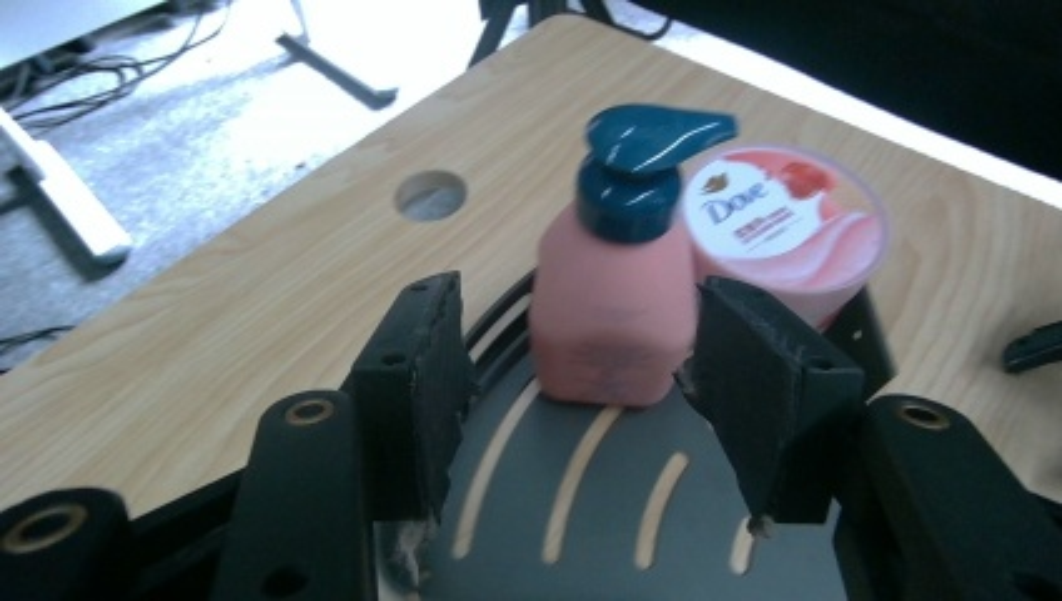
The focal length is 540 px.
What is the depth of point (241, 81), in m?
1.492
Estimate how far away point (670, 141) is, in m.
0.170
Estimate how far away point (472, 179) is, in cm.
37.9
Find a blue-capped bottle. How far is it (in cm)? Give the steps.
Pixel: (614, 296)
Opposite edges: (543, 237), (693, 268)
Size in the image = sqrt((693 - 543)^2 + (268 - 237)^2) = 153 px
True size ≈ 6.1 cm
Distance = focal length * true size / size in the image = 540 * 6.1 / 153 = 21.5 cm
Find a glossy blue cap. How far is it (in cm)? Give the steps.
Pixel: (642, 136)
Opposite edges: (646, 240), (662, 108)
Size in the image = sqrt((662 - 646)^2 + (240 - 108)^2) = 133 px
True size ≈ 4.4 cm
Distance = focal length * true size / size in the image = 540 * 4.4 / 133 = 17.9 cm
